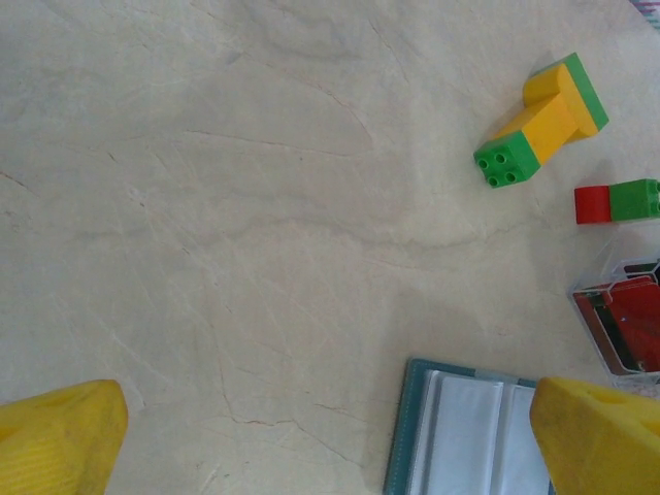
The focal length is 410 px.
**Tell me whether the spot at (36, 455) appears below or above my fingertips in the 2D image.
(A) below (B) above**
(A)

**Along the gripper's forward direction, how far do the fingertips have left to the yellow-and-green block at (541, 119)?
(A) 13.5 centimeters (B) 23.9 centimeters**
(B)

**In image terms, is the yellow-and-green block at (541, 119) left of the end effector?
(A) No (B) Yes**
(A)

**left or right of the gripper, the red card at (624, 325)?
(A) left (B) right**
(B)

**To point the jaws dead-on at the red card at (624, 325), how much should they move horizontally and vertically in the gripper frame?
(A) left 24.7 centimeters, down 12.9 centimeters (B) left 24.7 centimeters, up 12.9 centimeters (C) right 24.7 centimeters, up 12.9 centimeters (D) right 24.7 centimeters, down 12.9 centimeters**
(D)

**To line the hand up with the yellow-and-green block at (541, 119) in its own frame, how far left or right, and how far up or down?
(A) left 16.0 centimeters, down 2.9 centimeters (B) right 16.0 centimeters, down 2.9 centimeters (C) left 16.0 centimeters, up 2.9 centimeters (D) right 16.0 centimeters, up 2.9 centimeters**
(D)

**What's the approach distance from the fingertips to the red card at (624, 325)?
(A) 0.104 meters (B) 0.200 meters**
(B)

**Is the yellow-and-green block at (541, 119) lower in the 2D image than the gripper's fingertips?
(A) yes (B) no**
(B)

